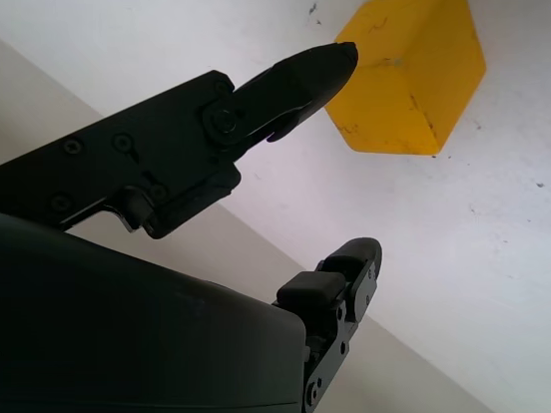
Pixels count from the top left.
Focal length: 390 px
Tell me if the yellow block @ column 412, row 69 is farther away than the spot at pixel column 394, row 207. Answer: no
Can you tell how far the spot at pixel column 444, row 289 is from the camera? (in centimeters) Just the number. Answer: 41.1
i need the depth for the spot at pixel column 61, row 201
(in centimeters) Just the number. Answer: 7.1
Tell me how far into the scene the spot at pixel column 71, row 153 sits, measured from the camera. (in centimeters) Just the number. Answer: 7.3
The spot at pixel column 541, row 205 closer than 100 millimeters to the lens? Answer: no
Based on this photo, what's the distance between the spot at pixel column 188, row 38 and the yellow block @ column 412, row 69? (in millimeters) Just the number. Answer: 211
